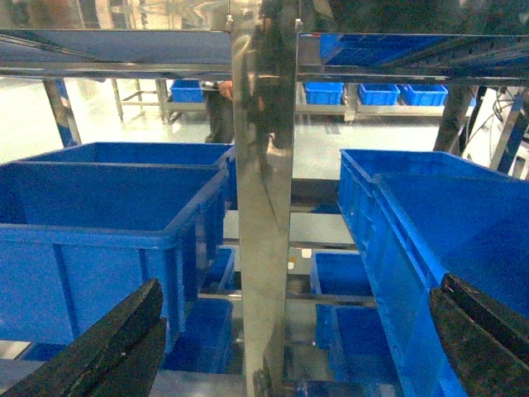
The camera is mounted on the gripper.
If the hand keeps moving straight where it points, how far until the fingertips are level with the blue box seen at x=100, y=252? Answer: 221 mm.
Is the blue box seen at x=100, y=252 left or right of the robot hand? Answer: Left.
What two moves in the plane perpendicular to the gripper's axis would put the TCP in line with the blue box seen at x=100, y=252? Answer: 198 mm to the left; 163 mm down.
